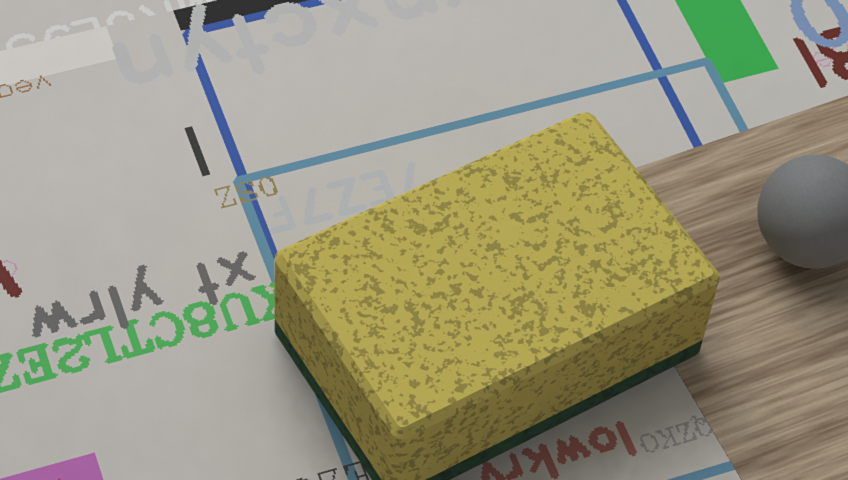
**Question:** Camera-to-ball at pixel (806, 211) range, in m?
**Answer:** 0.644

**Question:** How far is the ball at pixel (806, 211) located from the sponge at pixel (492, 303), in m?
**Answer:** 0.095

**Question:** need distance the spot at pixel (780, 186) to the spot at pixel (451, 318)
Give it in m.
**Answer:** 0.105

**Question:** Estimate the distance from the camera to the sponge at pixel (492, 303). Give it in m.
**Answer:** 0.610

